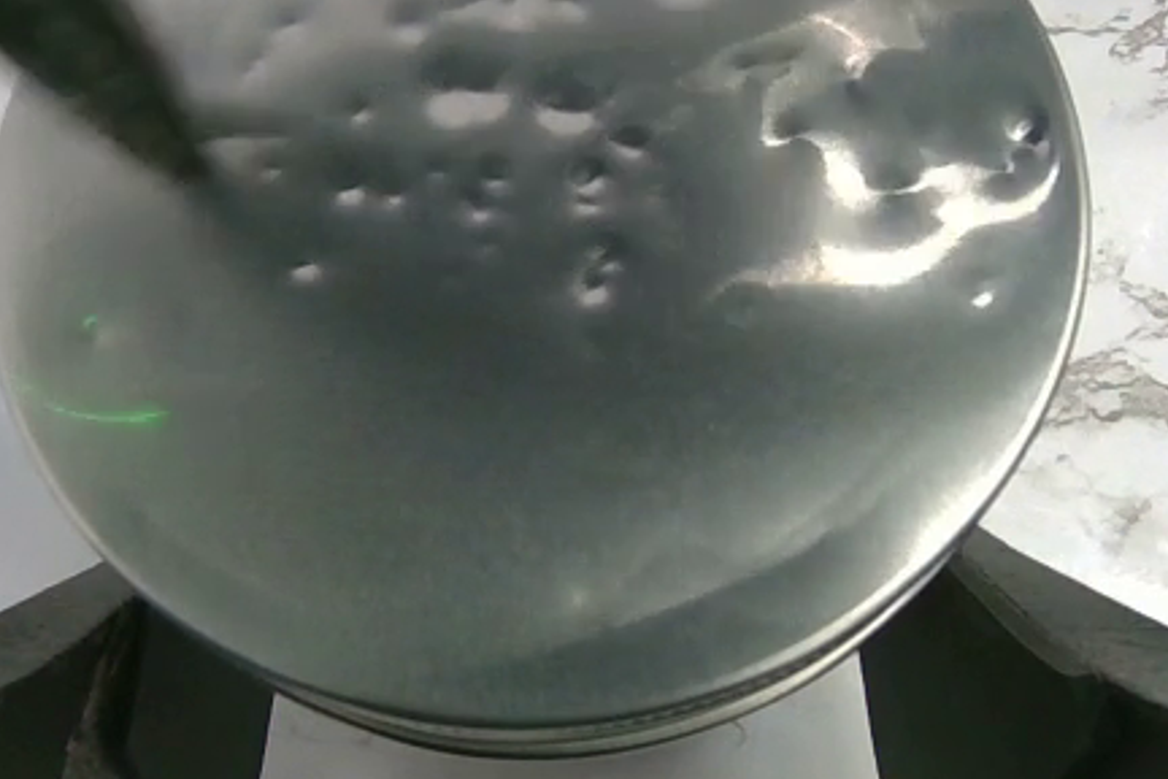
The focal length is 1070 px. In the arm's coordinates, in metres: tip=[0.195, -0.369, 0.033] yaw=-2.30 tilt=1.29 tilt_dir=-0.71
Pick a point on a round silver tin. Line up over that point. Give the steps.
Round silver tin: at (523, 225)
Spot straight below the gripper: (577, 493)
Error right in the picture ≈ 0.004 m
Error up in the picture ≈ -0.003 m
Picture right, in the arm's axes = (cos(yaw), sin(yaw)) = (cos(-2.30), sin(-2.30)) = (-0.666, -0.746)
Picture up, in the arm's axes = (-sin(yaw), cos(yaw)) = (0.746, -0.666)
Move = error right * picture right + error up * picture up = 0.004 * (-0.666, -0.746) + (-0.003) * (0.746, -0.666) = (-0.005, -0.001) m
Target = tip + move = (0.195, -0.369) + (-0.005, -0.001) = (0.190, -0.370) m
Distance to move = sqrt((-0.005)^2 + (-0.001)^2) = 0.005 m
Lined up already (within 0.02 m)? 0.005 < 0.02, so yes
